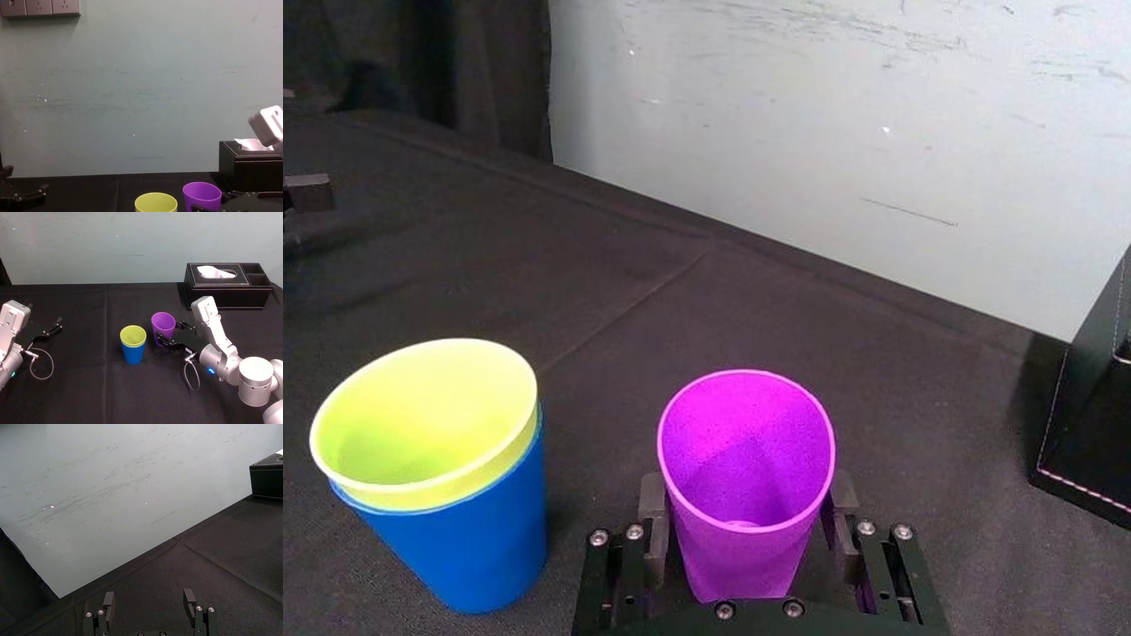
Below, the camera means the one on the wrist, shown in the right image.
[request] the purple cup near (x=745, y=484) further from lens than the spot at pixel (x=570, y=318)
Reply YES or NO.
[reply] NO
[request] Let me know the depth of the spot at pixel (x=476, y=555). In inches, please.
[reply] around 7 in
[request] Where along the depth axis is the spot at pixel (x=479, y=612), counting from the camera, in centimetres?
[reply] around 20 cm
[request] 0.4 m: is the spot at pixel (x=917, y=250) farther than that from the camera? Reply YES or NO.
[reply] YES
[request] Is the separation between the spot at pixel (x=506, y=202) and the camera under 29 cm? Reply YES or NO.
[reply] NO
